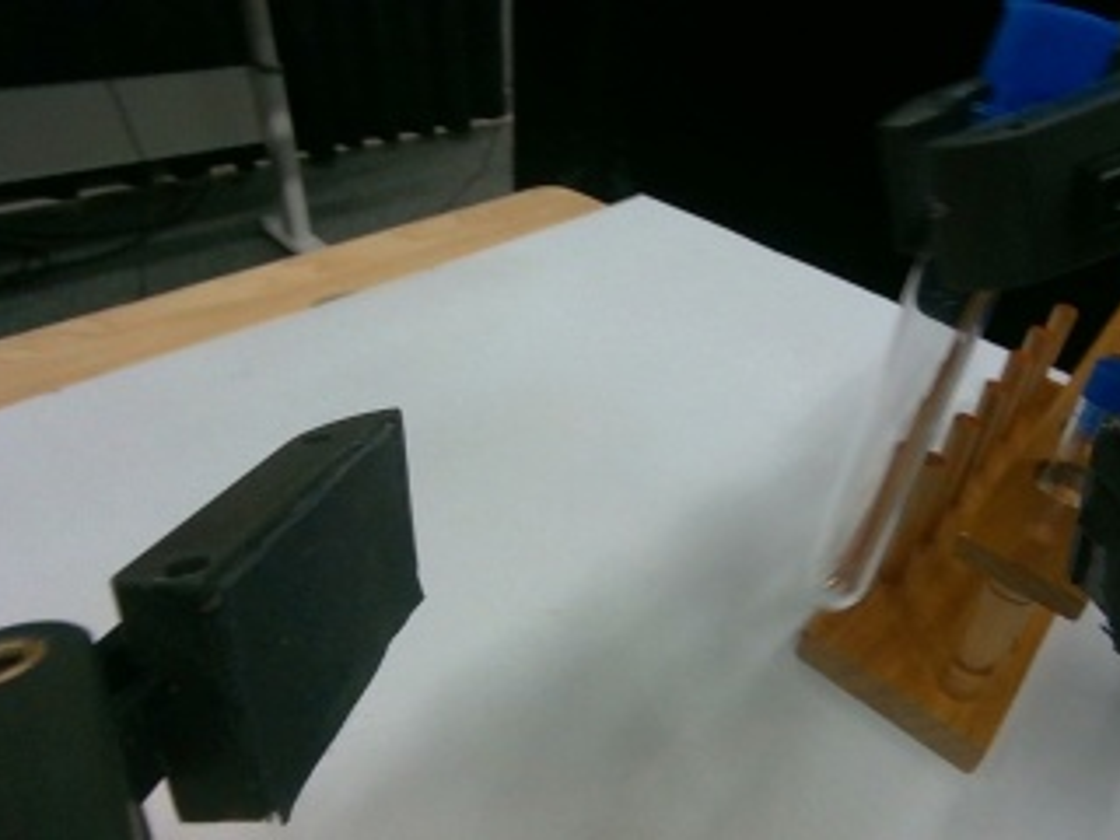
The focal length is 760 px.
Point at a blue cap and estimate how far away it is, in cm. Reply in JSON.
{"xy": [1055, 43], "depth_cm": 11.1}
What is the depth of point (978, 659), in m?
0.233
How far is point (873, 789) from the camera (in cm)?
23.5
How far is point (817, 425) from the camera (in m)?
0.383
